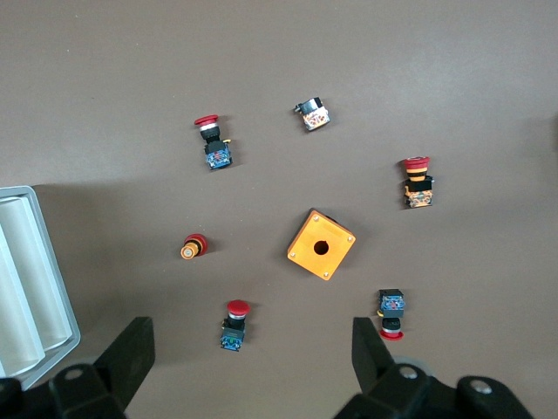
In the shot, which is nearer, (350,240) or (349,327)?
(350,240)

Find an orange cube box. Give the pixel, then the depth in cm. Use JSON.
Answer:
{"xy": [320, 245], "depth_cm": 50.2}

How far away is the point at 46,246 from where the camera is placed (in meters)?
0.558

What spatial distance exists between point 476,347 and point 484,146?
13.55 inches

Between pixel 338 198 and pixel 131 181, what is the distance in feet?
1.109

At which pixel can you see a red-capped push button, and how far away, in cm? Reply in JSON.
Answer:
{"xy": [235, 325], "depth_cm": 55.9}

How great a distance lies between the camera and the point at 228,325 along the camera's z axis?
1.838ft

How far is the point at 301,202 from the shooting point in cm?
54.6

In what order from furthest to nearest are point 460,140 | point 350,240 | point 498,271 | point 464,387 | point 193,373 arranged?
point 193,373, point 498,271, point 460,140, point 350,240, point 464,387

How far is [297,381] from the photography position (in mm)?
603

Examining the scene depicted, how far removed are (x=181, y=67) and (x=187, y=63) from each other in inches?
0.46

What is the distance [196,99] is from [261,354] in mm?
442

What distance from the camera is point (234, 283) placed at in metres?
0.574

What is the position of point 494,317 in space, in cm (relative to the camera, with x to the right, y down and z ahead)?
(36.4, 17.7, 57.2)

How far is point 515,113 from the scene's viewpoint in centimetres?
51.5

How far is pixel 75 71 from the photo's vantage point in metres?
0.521

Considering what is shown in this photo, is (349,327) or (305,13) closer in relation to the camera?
(305,13)

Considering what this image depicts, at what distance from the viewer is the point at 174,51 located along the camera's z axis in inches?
20.15

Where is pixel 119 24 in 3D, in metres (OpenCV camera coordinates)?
(-0.245, -0.287, 0.508)
